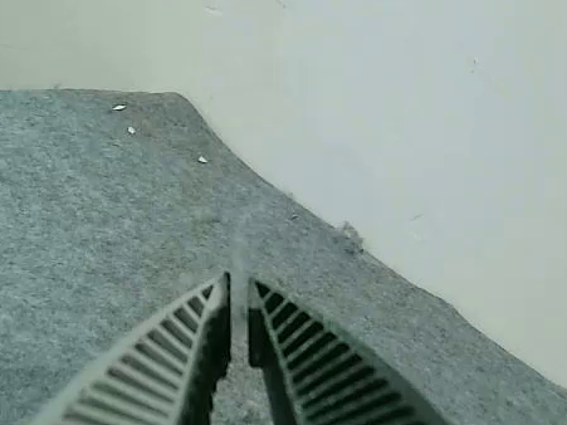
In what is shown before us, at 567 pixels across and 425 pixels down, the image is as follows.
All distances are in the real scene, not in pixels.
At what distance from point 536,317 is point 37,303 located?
37.8 centimetres

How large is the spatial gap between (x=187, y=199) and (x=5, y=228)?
0.11 metres

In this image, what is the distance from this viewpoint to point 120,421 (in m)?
0.09

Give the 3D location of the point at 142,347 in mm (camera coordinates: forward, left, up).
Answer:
(105, 26, -25)

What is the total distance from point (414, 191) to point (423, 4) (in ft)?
0.51

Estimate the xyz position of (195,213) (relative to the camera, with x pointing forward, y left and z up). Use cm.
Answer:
(35.6, 5.5, 0.0)

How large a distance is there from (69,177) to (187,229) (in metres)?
0.08

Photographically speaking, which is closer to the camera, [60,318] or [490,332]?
[60,318]

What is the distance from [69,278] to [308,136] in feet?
1.02

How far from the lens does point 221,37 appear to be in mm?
575

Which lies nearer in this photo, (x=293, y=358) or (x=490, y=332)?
(x=293, y=358)

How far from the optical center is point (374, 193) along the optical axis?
518 millimetres

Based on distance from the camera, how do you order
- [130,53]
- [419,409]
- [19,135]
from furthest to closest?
[130,53] > [19,135] > [419,409]

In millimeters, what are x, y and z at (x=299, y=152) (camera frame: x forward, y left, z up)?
(554, -16, 58)

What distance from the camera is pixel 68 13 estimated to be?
0.69 m

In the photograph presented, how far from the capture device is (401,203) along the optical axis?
505 mm

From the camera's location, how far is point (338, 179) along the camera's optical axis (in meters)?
0.53

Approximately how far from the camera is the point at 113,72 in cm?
67.5

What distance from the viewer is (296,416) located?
92 mm

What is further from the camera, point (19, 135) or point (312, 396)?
point (19, 135)

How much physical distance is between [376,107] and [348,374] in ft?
1.39

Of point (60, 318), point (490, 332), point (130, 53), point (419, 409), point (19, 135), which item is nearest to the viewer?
point (419, 409)

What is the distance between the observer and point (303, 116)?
54.3 cm
